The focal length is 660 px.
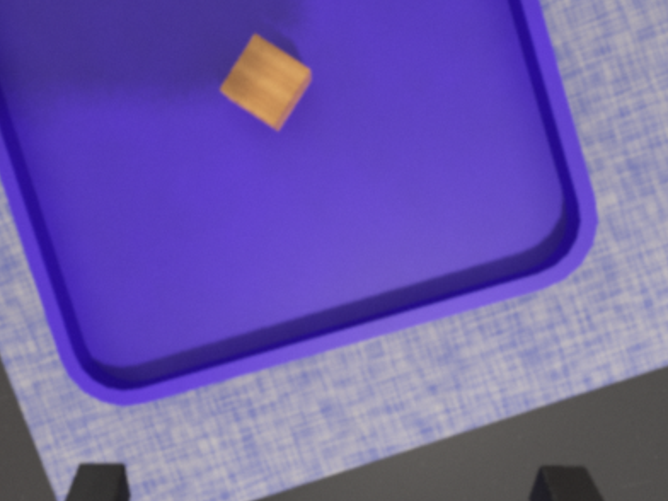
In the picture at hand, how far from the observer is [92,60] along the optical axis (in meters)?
0.319

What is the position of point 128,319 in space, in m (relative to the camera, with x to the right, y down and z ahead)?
(-0.106, 0.036, 0.331)

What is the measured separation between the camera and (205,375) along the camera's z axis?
1.040 feet

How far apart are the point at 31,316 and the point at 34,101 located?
11.1 centimetres

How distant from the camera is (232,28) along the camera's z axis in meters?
0.319

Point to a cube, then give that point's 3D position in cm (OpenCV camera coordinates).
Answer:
(266, 82), at (-3.0, -7.5, 29.3)

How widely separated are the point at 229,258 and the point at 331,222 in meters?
0.055

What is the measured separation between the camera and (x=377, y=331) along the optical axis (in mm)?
316

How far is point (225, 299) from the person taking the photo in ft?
1.086

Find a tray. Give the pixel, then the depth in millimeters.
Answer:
(190, 184), 326 millimeters

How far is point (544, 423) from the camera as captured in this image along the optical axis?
1.044 meters

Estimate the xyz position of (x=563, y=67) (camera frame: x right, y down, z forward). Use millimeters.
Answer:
(110, -88, 327)

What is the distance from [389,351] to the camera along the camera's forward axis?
1.109ft

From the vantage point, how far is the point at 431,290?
333 millimetres
